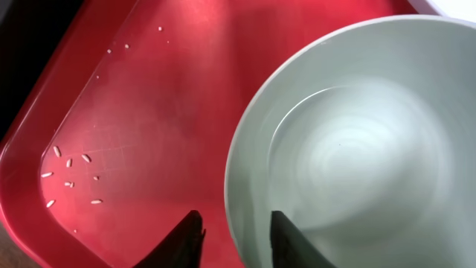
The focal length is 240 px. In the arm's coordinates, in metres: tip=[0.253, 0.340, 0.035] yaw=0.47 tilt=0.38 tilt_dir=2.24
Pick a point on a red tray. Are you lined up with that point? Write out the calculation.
Red tray: at (149, 112)
Where the gripper would land: (241, 191)
Gap right in the picture ≈ -0.053 m
Gap up in the picture ≈ 0.044 m
Picture right, in the arm's axes = (cos(yaw), sin(yaw)) = (cos(0.47), sin(0.47)) = (0.892, 0.453)
Picture up, in the arm's axes = (-sin(yaw), cos(yaw)) = (-0.453, 0.892)
Move = gap right × picture right + gap up × picture up = -0.053 × (0.892, 0.453) + 0.044 × (-0.453, 0.892) = (-0.067, 0.015) m
New position = tip + move = (0.253, 0.340) + (-0.067, 0.015) = (0.186, 0.355) m
Length of the move = √((-0.067)² + 0.015²) = 0.069 m
Lined up (within 0.02 m)? 0.069 ≥ 0.02, so no
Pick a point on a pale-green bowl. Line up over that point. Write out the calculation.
Pale-green bowl: at (357, 149)
Where the gripper would land: (241, 191)
Gap right in the picture ≈ 0.058 m
Gap up in the picture ≈ 0.026 m
Picture right, in the arm's axes = (cos(yaw), sin(yaw)) = (cos(0.47), sin(0.47)) = (0.892, 0.453)
Picture up, in the arm's axes = (-sin(yaw), cos(yaw)) = (-0.453, 0.892)
Move = gap right × picture right + gap up × picture up = 0.058 × (0.892, 0.453) + 0.026 × (-0.453, 0.892) = (0.040, 0.049) m
New position = tip + move = (0.253, 0.340) + (0.040, 0.049) = (0.293, 0.389) m
Length of the move = √(0.040² + 0.049²) = 0.063 m
Lined up already (within 0.02 m)? 0.063 ≥ 0.02, so no
